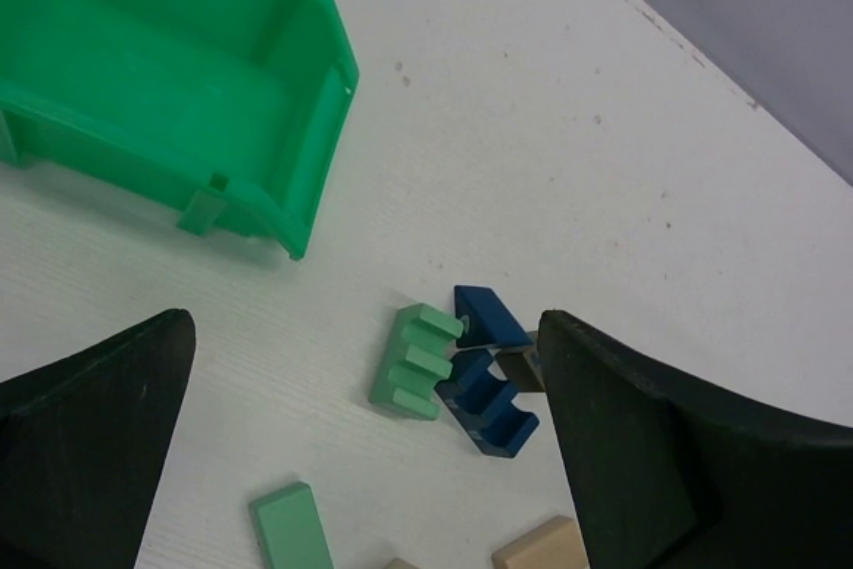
- required jaw opening for the mint-green block at x=413, y=365: 37mm
- 3D distance between the green plastic bin at x=112, y=38 and the mint-green block at x=413, y=365: 241mm
- longest extent of the mint-green block at x=413, y=365: 61mm
